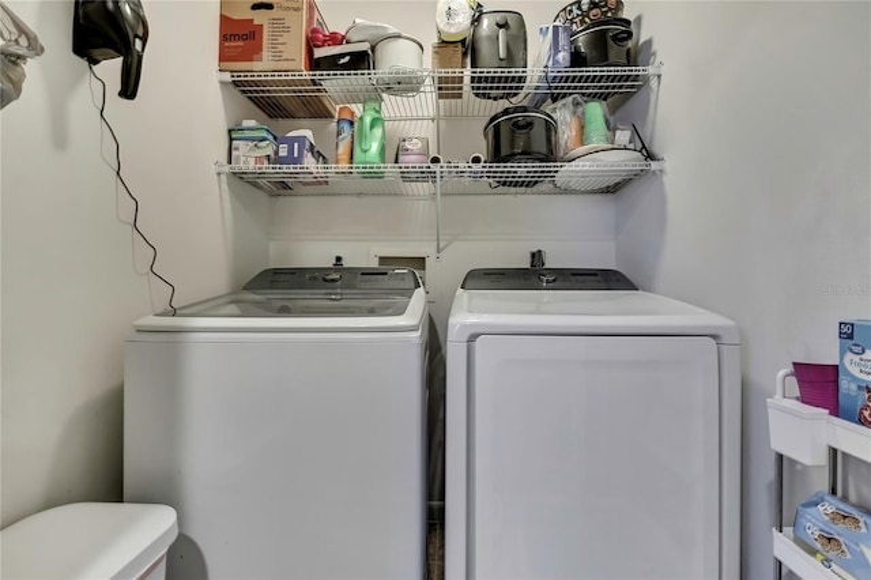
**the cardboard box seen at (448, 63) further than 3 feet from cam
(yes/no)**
yes

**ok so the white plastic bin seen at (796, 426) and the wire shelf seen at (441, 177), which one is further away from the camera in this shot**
the wire shelf

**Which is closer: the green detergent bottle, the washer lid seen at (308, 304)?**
the washer lid

